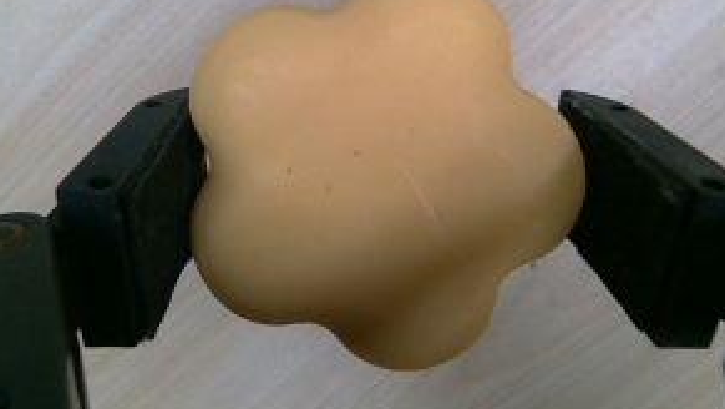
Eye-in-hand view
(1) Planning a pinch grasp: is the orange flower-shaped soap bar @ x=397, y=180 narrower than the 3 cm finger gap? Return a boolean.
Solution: false
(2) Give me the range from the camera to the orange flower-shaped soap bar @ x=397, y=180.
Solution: about 8.0 cm
